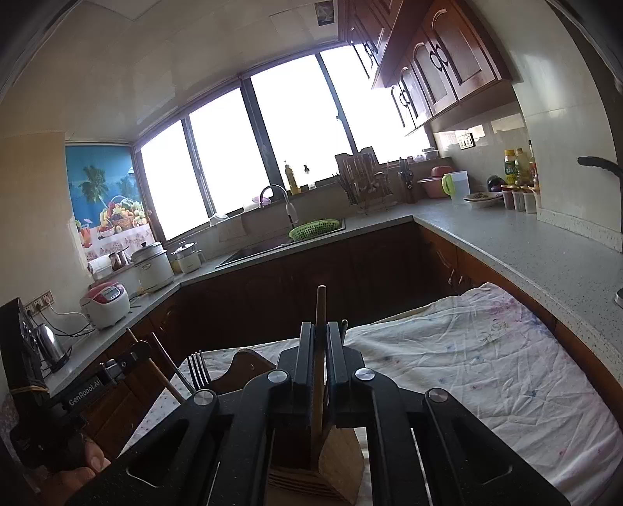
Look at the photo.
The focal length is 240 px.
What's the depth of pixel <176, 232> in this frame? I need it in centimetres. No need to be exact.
206 centimetres
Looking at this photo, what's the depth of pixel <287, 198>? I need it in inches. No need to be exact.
62 inches
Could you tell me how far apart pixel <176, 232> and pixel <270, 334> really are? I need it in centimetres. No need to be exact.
148 centimetres
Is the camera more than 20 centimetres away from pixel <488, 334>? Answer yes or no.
yes
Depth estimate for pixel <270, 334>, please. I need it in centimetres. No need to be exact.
140 centimetres
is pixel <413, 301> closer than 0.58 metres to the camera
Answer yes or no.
no
